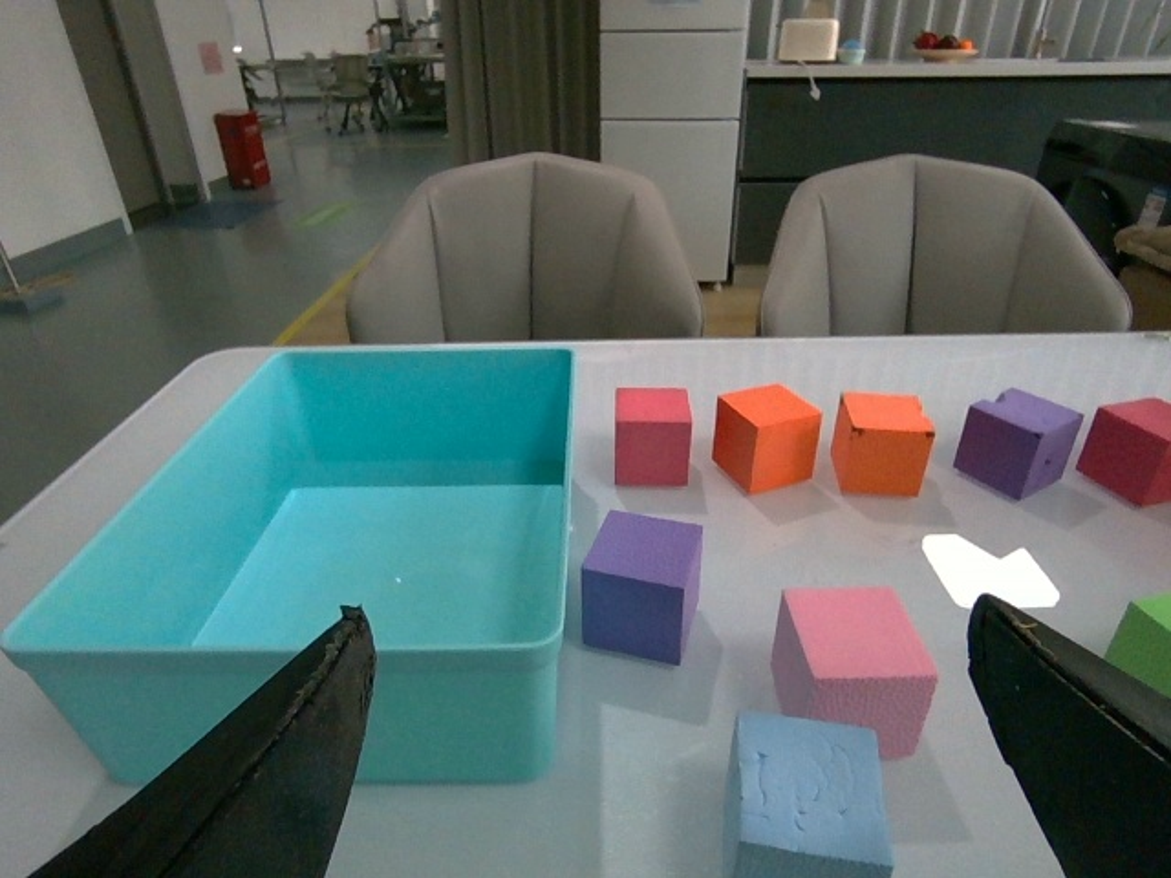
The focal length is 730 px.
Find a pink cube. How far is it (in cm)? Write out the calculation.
Position in the image: (652, 416)
Opposite edges: (653, 388), (653, 485)
Size in the image = 485 - 388 = 97 px
True size ≈ 7.8 cm
Distance = focal length · true size / size in the image = 730 · 7.8 / 97 = 58.7 cm
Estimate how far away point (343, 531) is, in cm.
54.3
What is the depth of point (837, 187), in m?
1.046
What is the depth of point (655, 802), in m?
0.351
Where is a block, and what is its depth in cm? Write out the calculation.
Position in the image: (641, 567)
Opposite edges: (627, 654), (652, 517)
Size in the image = √((652 - 627)² + (654 - 517)²) = 139 px
True size ≈ 8.1 cm
Distance = focal length · true size / size in the image = 730 · 8.1 / 139 = 42.5 cm
